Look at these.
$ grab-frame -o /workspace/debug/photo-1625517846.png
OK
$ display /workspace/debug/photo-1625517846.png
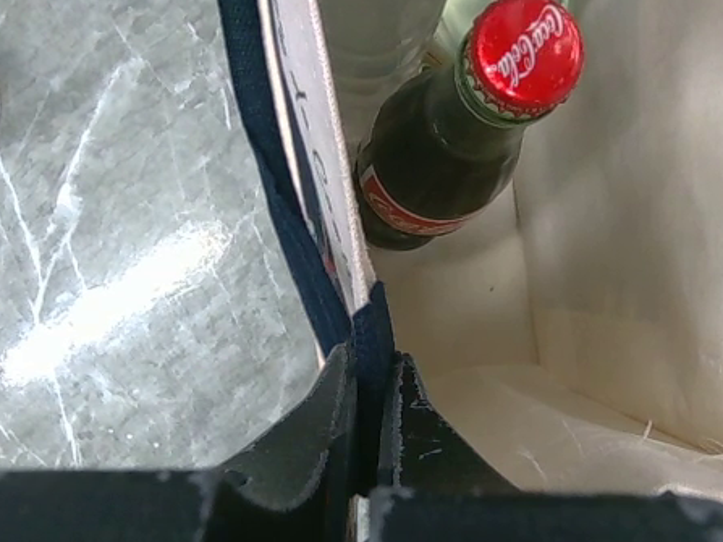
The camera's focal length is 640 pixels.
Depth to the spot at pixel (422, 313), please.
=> Approximately 36.6 cm.
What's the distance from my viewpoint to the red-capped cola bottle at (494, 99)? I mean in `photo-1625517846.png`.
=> Approximately 14.4 cm.
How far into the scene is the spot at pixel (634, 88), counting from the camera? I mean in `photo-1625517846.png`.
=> Approximately 25.5 cm.
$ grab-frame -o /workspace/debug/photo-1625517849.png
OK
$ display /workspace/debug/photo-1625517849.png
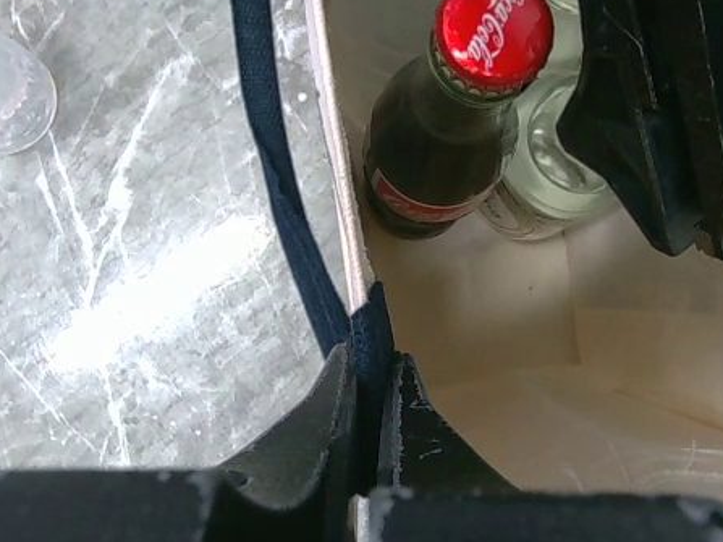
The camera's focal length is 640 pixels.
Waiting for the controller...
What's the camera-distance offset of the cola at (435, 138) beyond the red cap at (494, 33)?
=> Approximately 5.0 cm.
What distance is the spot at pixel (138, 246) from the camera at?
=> Approximately 38.2 cm.
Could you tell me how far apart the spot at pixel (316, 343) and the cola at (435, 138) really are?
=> Approximately 21.3 cm.
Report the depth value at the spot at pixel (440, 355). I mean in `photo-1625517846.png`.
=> Approximately 36.5 cm.
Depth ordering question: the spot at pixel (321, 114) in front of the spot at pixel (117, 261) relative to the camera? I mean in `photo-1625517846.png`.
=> Yes.
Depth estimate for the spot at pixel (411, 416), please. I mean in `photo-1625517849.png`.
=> Approximately 10.1 cm.
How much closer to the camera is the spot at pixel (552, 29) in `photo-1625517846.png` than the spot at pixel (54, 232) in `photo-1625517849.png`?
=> 24.2 cm.
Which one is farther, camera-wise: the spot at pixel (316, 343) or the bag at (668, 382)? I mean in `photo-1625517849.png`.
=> The spot at pixel (316, 343).
